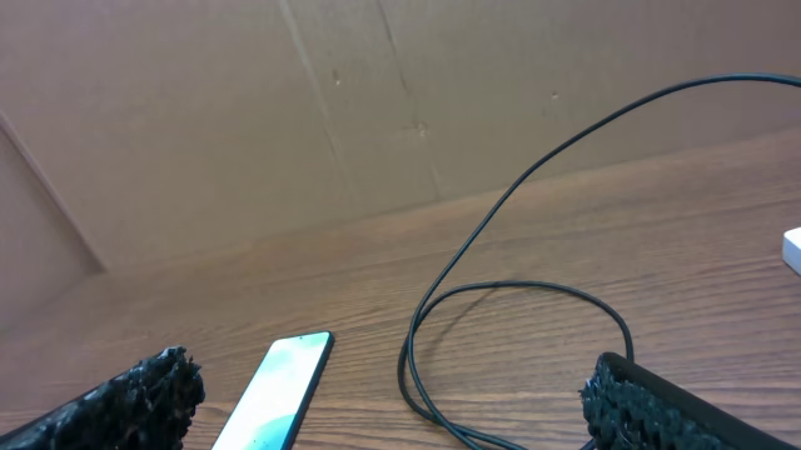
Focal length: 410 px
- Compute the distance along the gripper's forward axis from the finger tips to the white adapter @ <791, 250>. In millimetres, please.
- roughly 200 mm
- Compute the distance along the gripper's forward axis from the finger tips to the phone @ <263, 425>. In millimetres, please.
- roughly 166 mm
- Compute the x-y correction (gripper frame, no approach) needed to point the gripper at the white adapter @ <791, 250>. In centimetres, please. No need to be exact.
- right 30 cm / down 7 cm
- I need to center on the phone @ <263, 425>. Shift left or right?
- left
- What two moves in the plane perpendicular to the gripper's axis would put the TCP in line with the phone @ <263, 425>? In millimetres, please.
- left 114 mm / down 225 mm
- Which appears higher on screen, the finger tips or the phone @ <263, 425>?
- the finger tips
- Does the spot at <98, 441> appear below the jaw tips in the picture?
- yes
